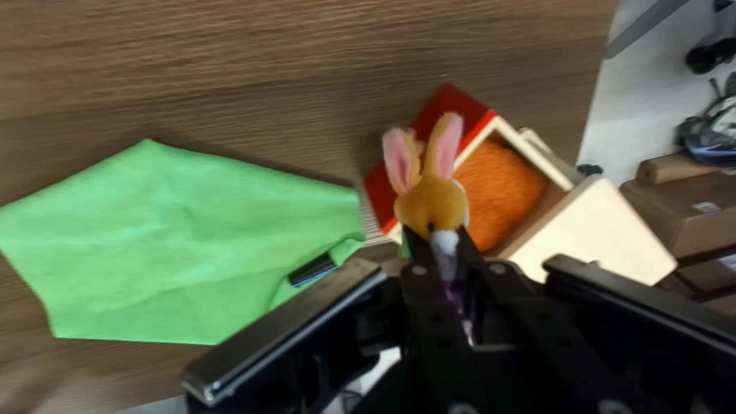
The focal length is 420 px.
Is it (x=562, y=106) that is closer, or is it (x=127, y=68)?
(x=127, y=68)

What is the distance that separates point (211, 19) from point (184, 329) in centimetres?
30.4

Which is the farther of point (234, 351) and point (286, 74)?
point (286, 74)

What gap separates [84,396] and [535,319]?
543 millimetres

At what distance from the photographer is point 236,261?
1.326ft

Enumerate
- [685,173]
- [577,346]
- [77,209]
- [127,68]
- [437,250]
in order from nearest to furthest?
[577,346] → [437,250] → [127,68] → [77,209] → [685,173]

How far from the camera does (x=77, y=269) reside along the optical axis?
37.4 centimetres

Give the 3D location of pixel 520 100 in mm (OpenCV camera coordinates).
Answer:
(137, -98, 383)

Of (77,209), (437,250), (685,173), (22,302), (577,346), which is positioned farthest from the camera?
(685,173)

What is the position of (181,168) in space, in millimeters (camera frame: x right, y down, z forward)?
(-154, -33, 344)

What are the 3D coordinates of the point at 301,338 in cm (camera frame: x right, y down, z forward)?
(-1.6, 3.1, 10.0)

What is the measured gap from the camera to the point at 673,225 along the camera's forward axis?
1260 mm

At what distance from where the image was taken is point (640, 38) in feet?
3.845

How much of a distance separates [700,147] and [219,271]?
1.566 meters

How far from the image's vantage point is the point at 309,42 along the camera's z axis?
0.318 m

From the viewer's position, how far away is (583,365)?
3.24 inches

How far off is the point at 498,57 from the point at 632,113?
1.197 meters

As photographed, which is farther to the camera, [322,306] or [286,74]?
[286,74]

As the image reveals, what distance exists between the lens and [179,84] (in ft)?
1.032

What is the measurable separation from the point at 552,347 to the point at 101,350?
48.6 centimetres

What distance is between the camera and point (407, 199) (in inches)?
6.55

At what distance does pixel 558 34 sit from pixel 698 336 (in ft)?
1.064

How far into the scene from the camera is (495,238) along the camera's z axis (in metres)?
0.353
